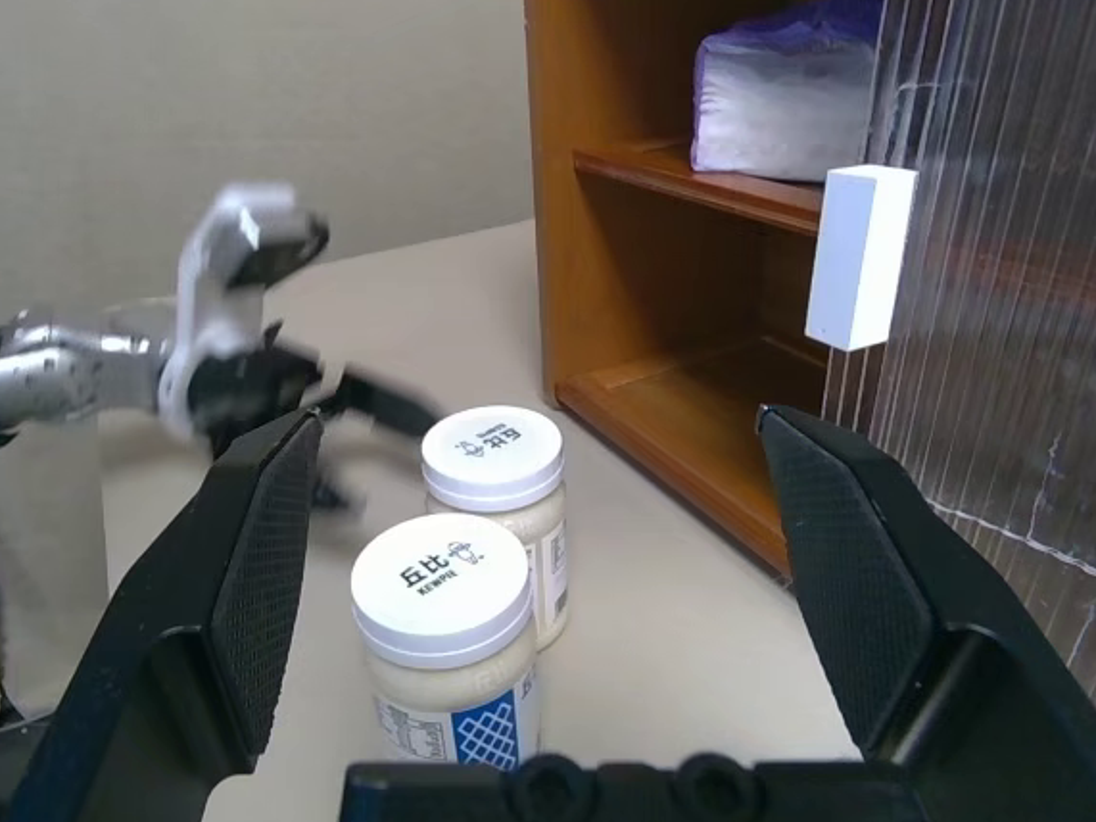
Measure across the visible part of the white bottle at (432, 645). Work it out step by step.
True size ≈ 5.3 cm
Edges: (367, 652), (535, 636)
Size in the image = √((535 − 367)² + (652 − 636)²) = 169 px
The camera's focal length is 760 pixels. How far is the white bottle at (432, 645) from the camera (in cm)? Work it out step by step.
Depth = focal length × true size ÷ size in the image = 760 × 5.3 ÷ 169 = 23.8 cm
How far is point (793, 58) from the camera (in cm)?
31.8
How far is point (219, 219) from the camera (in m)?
0.331
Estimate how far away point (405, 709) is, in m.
0.232
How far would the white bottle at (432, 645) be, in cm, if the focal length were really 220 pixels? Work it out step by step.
Depth = focal length × true size ÷ size in the image = 220 × 5.3 ÷ 169 = 6.9 cm
